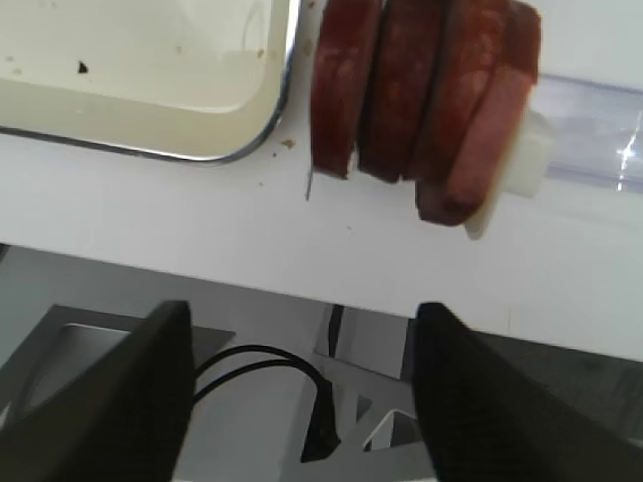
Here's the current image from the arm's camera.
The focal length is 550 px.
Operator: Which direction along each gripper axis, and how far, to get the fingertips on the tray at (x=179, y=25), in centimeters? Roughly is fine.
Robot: left 4; up 6; forward 10
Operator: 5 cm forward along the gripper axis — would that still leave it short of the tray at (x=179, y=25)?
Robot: Yes
